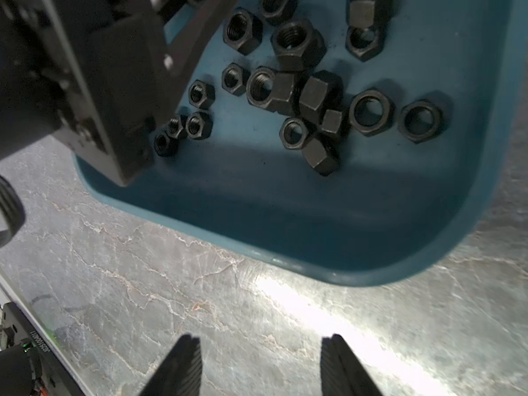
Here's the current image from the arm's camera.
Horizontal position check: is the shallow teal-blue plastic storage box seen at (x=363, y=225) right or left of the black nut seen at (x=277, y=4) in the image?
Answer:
Right.
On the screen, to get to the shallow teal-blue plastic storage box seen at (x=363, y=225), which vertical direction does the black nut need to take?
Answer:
Down.
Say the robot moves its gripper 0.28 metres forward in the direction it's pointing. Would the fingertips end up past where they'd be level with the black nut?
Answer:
Yes.
